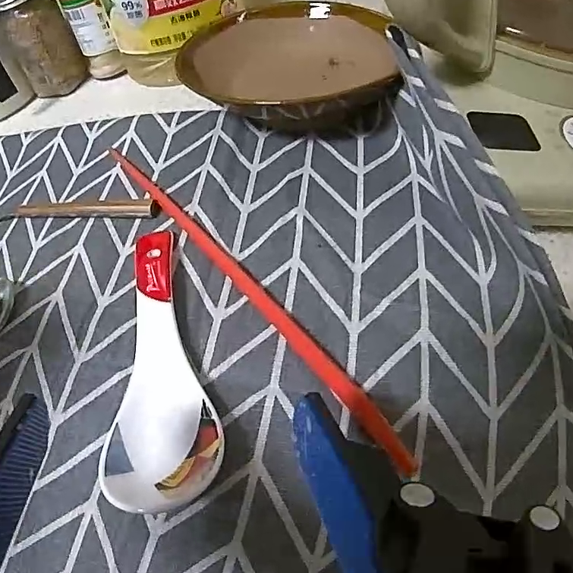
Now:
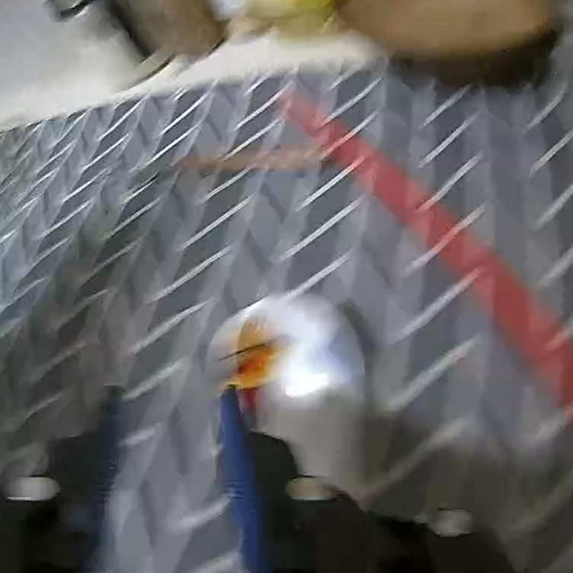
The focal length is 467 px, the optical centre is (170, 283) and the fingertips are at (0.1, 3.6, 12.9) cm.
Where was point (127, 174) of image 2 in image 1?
out of view
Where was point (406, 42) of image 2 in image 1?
[239, 97]
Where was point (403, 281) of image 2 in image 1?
[204, 334]
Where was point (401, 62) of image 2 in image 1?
[236, 115]
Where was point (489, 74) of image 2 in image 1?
[321, 128]
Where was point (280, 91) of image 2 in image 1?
[117, 142]
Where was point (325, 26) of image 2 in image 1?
[175, 75]
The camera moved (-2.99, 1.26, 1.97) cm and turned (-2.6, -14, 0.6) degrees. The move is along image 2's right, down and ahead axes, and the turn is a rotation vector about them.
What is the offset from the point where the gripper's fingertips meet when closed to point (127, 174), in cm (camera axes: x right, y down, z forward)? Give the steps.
Same point in image 1: out of view, so can't triangulate
Estimated depth ~ 28.3 cm
Right of the camera ~ -2.6 cm
Down from the camera ~ -6.8 cm
From the fingertips = (right, down, depth) - fingertips = (-2.6, -6.8, 28.3) - (0.1, 3.6, 12.9) = (-2.7, -10.4, 15.4) cm
Would the fingertips close on that exact spot? no
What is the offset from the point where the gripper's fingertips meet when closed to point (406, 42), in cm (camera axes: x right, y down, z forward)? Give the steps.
Same point in image 1: (239, 97)
Lens distortion: too large to triangulate
Estimated depth ~ 21.4 cm
Right of the camera ~ 13.4 cm
Down from the camera ~ -13.6 cm
From the fingertips = (right, down, depth) - fingertips = (13.4, -13.6, 21.4) - (0.1, 3.6, 12.9) = (13.3, -17.2, 8.5) cm
Would the fingertips close on that exact spot? no
